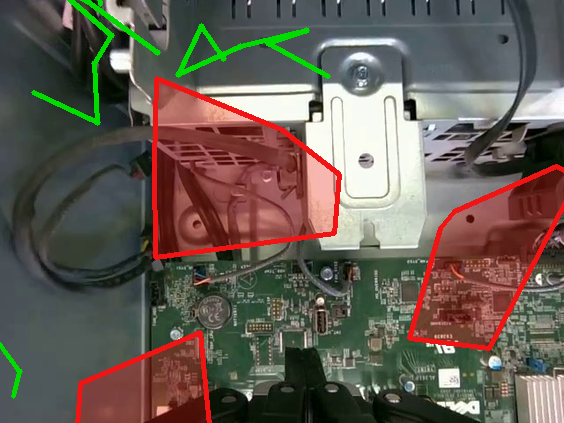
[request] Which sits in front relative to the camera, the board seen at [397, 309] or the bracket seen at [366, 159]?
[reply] the bracket
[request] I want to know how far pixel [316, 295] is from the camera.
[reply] approx. 21.8 cm
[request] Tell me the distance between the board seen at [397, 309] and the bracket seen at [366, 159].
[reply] approx. 11.8 cm
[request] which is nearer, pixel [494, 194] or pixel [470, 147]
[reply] pixel [470, 147]
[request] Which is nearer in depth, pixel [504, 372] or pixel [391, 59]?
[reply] pixel [391, 59]
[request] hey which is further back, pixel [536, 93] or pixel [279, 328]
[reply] pixel [279, 328]
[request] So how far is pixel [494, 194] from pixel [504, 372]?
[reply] approx. 11.4 cm
